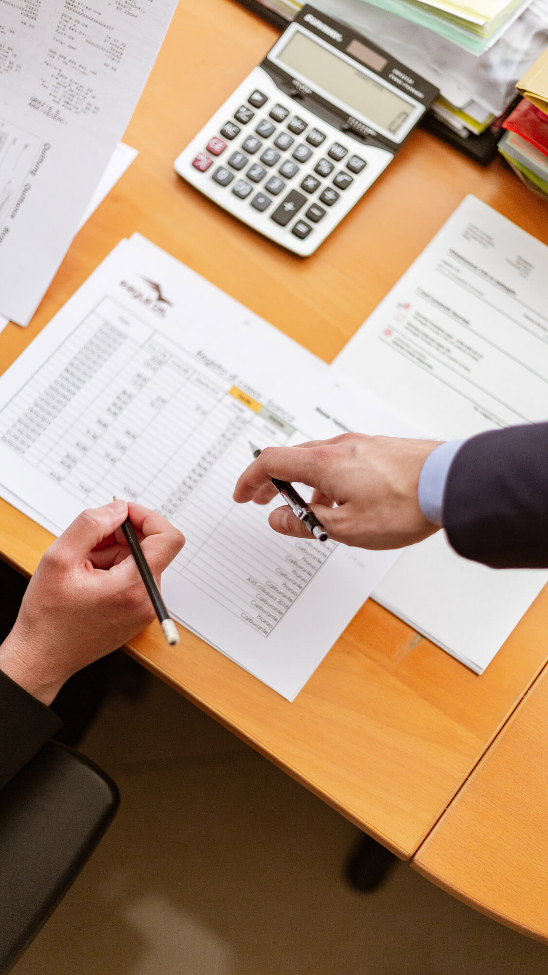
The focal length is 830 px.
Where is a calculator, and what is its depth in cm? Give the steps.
Pixel: (305, 131)
Opposite edges: (227, 209), (387, 53)
Apparent size = sqrt((387 - 227)^2 + (209 - 53)^2) = 223 px
Actual size: about 18.5 cm
Depth = focal length * actual size / apparent size = 830 * 18.5 / 223 = 68.9 cm
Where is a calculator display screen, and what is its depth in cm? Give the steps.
Pixel: (345, 82)
Opposite edges: (286, 44), (405, 121)
Apparent size = sqrt((405 - 286)^2 + (121 - 44)^2) = 142 px
Actual size: about 11.9 cm
Depth = focal length * actual size / apparent size = 830 * 11.9 / 142 = 69.6 cm
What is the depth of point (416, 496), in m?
0.557
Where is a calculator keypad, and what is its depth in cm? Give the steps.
Pixel: (286, 162)
Opposite edges: (212, 134), (338, 195)
Apparent size = sqrt((338 - 212)^2 + (195 - 134)^2) = 140 px
Actual size: about 11.5 cm
Depth = focal length * actual size / apparent size = 830 * 11.5 / 140 = 68.2 cm
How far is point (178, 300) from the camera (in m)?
0.669
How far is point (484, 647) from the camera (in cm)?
63.5
